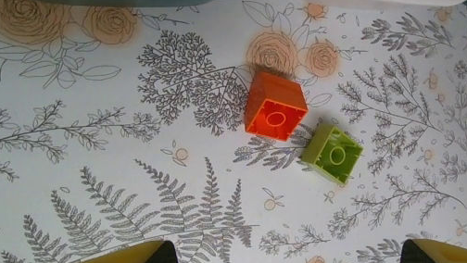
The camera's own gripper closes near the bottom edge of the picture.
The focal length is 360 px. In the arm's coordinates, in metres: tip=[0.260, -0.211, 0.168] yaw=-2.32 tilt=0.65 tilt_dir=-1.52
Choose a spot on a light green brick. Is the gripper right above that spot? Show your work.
Light green brick: pixel (332, 153)
Going straight down, the gripper lands at: (174, 179)
Gap right in the picture ≈ 0.111 m
Gap up in the picture ≈ 0.013 m
Picture right, in the arm's axes = (cos(yaw), sin(yaw)) = (cos(-2.32), sin(-2.32)) = (-0.681, -0.732)
Picture up, in the arm's axes = (-sin(yaw), cos(yaw)) = (0.732, -0.681)
Move = gap right × picture right + gap up × picture up = 0.111 × (-0.681, -0.732) + 0.013 × (0.732, -0.681) = (-0.066, -0.090) m
Goal = tip + move = (0.260, -0.211) + (-0.066, -0.090) = (0.194, -0.301) m
Distance to move = √((-0.066)² + (-0.090)²) = 0.112 m
Lined up (within 0.02 m)? 0.112 ≥ 0.02, so no
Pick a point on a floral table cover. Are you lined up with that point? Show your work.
Floral table cover: pixel (122, 181)
Going straight down, the gripper lands at: (174, 179)
Gap right in the picture ≈ -0.030 m
Gap up in the picture ≈ 0.002 m
Picture right, in the arm's axes = (cos(yaw), sin(yaw)) = (cos(-2.32), sin(-2.32)) = (-0.681, -0.732)
Picture up, in the arm's axes = (-sin(yaw), cos(yaw)) = (0.732, -0.681)
Move = gap right × picture right + gap up × picture up = -0.030 × (-0.681, -0.732) + 0.002 × (0.732, -0.681) = (0.022, 0.021) m
Goal = tip + move = (0.260, -0.211) + (0.022, 0.021) = (0.282, -0.190) m
Distance to move = √(0.022² + 0.021²) = 0.030 m
Lined up (within 0.02 m)? 0.030 ≥ 0.02, so no
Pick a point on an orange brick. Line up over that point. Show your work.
Orange brick: pixel (276, 102)
Going straight down, the gripper lands at: (174, 179)
Gap right in the picture ≈ 0.057 m
Gap up in the picture ≈ 0.049 m
Picture right, in the arm's axes = (cos(yaw), sin(yaw)) = (cos(-2.32), sin(-2.32)) = (-0.681, -0.732)
Picture up, in the arm's axes = (-sin(yaw), cos(yaw)) = (0.732, -0.681)
Move = gap right × picture right + gap up × picture up = 0.057 × (-0.681, -0.732) + 0.049 × (0.732, -0.681) = (-0.003, -0.075) m
Goal = tip + move = (0.260, -0.211) + (-0.003, -0.075) = (0.257, -0.286) m
Distance to move = √((-0.003)² + (-0.075)²) = 0.075 m
Lined up to begin with (within 0.02 m)? 0.075 ≥ 0.02, so no
